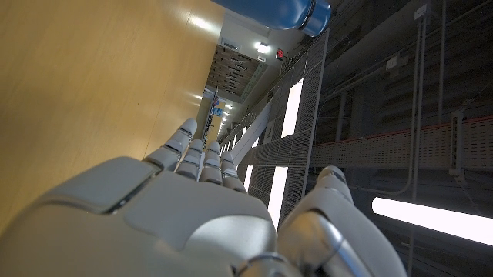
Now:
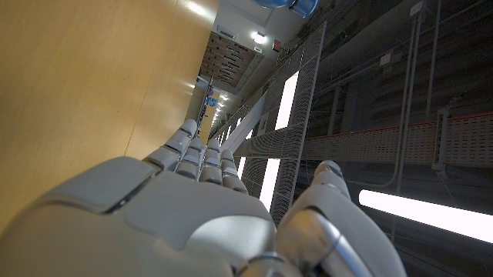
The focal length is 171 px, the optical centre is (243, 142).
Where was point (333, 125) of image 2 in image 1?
[340, 130]
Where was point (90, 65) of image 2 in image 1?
[110, 96]
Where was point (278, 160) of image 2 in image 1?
[286, 168]
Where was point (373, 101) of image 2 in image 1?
[381, 105]
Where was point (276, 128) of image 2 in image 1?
[283, 135]
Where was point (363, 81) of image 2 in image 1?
[369, 86]
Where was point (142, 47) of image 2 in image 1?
[155, 71]
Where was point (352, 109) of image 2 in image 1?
[359, 114]
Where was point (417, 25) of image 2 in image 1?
[422, 27]
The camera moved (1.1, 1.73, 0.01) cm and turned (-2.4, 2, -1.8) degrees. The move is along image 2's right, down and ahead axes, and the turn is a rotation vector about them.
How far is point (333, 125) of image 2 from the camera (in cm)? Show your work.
In image 1: (340, 130)
Lens distortion: small
Corrected for the turn = (340, 130) rotated by (2.4, -2, 1.8) degrees = (333, 126)
Shift in y = 126 - 125 = 1 px, too small to triangulate
Depth by eye ≈ 277.9 cm
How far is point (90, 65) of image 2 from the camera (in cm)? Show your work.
In image 1: (110, 96)
Lens distortion: small, but non-square pixels can throw off triangulation
Depth by eye ≈ 19.7 cm
